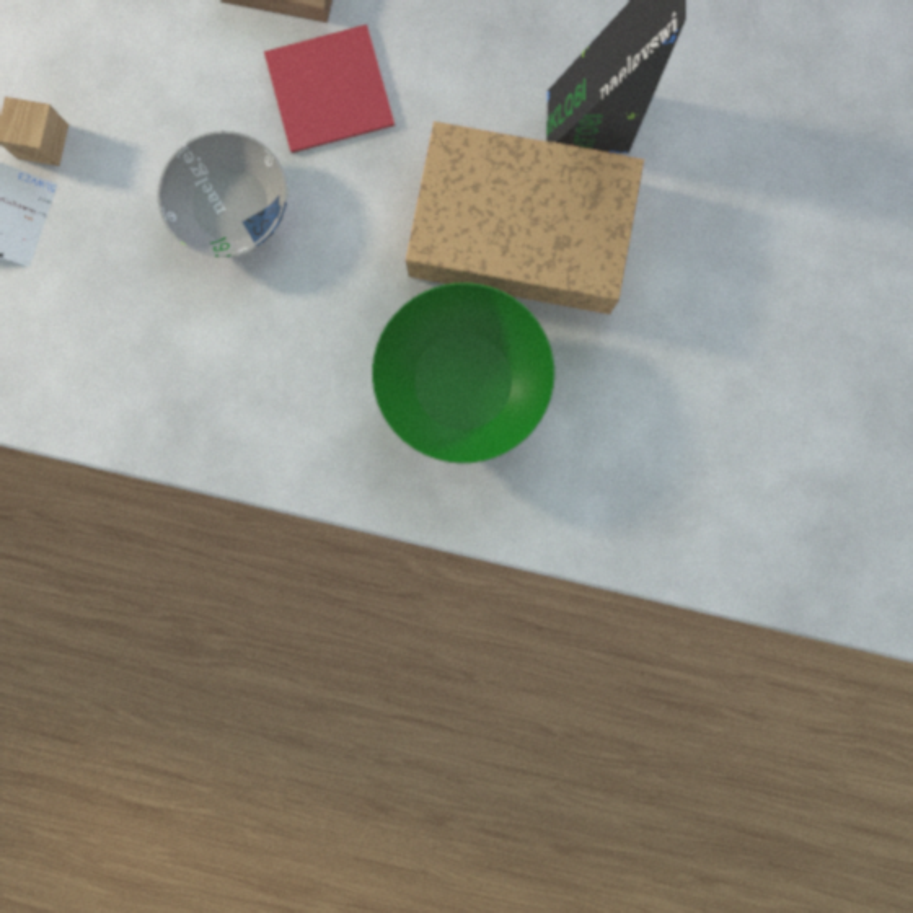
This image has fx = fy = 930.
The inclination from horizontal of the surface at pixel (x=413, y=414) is 45 degrees.
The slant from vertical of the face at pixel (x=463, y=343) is 90 degrees.
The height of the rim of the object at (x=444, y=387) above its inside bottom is 3 cm.
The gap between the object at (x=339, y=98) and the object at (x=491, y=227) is 3 cm.
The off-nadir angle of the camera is 5 degrees.
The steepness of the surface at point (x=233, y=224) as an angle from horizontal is 0 degrees.
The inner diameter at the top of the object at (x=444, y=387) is 11 cm.
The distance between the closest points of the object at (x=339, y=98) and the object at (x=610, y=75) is 10 cm.
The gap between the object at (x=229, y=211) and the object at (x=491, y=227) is 8 cm.
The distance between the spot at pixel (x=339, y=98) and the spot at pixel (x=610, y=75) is 18 cm.
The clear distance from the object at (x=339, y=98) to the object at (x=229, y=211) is 2 cm.
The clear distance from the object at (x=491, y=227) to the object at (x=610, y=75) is 1 cm.
